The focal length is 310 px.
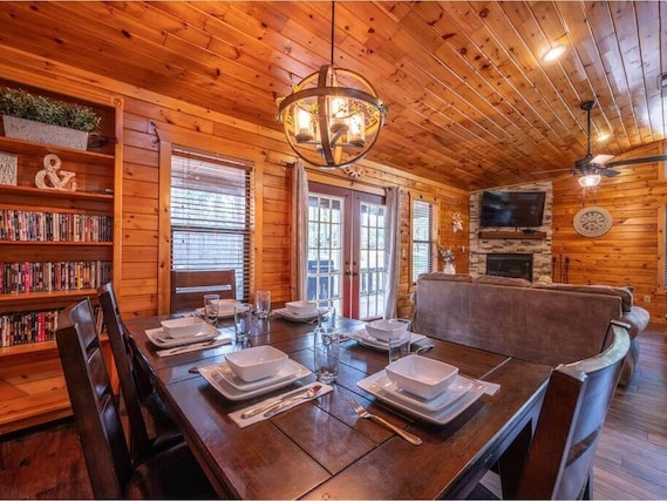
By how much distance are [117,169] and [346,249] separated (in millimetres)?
2706

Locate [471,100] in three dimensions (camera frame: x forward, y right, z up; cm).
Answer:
(320, 146, 158)

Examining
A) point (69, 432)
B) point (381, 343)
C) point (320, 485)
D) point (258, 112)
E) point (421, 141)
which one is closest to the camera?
point (320, 485)

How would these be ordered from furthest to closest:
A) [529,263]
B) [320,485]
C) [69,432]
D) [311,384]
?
[529,263], [69,432], [311,384], [320,485]

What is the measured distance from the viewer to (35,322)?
2.18 meters

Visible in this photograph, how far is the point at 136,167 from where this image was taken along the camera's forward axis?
2.65 metres

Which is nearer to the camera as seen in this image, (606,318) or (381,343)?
(381,343)

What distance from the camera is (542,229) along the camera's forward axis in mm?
6490

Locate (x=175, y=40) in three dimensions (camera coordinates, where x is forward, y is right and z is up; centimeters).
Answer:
(222, -113, 150)

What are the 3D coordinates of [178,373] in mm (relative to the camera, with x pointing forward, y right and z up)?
(1180, -586, -468)

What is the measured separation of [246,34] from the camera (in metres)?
2.22

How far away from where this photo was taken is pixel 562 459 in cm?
54

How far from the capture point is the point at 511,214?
6.53m

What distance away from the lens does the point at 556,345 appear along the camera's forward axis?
2.64m

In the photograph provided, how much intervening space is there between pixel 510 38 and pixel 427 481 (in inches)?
119

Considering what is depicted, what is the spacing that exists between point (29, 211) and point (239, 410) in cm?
235

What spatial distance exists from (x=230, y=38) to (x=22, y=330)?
8.19 feet

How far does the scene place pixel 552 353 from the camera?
2664mm

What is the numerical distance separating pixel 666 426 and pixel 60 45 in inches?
201

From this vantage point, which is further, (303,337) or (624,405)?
(624,405)

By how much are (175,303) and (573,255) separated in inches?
283

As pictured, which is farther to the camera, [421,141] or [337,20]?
[421,141]

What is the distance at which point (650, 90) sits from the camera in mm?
3533
